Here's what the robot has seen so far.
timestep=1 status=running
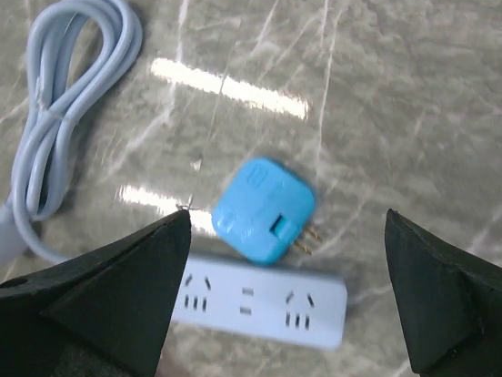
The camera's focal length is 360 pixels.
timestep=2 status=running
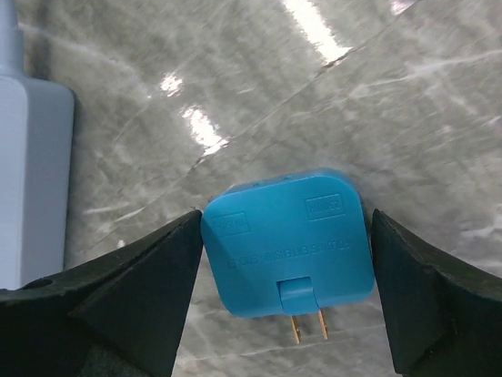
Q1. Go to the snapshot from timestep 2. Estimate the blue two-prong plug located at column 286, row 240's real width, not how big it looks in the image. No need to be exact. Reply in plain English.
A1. Approximately 63 mm.

